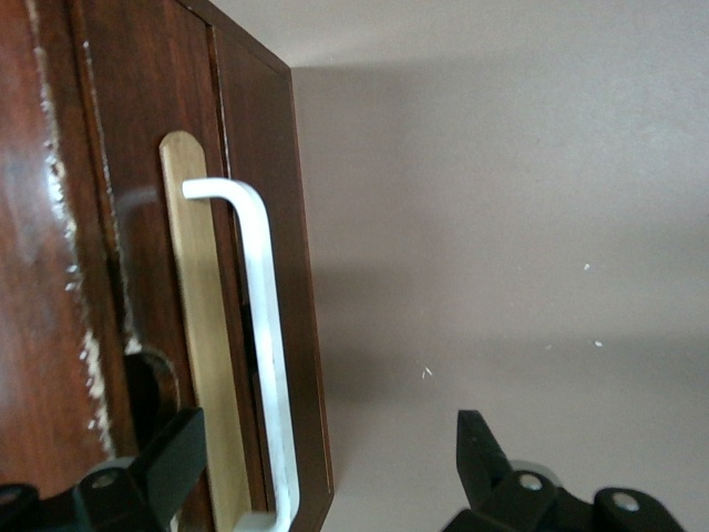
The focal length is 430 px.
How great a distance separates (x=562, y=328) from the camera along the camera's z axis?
30.0cm

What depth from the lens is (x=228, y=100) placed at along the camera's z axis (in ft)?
0.721

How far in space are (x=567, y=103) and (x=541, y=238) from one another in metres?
0.089

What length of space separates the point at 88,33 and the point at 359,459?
1.075ft

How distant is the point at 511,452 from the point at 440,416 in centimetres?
5.9

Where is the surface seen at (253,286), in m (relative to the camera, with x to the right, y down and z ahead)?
(-0.043, 0.006, 0.174)

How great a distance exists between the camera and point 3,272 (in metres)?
0.135

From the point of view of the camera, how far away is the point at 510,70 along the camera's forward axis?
11.16 inches

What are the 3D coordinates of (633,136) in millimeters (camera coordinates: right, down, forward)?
(177, -86, 273)

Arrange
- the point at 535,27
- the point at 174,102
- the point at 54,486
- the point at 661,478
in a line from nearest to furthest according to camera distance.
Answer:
the point at 54,486
the point at 174,102
the point at 535,27
the point at 661,478

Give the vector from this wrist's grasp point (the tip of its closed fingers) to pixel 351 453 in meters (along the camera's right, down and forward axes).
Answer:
(0.005, 0.088, 0.188)

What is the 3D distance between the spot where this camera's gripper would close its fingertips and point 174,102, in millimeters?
148

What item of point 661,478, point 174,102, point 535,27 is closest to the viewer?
point 174,102

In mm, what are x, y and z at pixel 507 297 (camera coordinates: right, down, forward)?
(107, 19, 306)

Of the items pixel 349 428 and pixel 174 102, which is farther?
pixel 349 428

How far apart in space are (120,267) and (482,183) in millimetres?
235

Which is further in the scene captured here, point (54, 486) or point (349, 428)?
point (349, 428)

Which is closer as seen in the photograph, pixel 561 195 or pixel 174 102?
pixel 174 102

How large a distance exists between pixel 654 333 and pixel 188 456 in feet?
0.971

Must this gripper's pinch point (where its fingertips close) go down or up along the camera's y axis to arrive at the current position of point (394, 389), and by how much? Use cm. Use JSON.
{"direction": "down", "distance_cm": 3.1}

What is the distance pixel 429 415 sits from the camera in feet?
1.090

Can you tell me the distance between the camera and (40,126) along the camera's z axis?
12.4 cm

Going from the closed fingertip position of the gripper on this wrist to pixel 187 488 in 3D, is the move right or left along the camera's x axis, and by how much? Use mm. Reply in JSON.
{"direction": "left", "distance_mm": 44}

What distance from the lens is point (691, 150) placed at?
267mm

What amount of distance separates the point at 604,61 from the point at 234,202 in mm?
252

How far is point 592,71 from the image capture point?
0.894ft

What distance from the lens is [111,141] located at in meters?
0.140
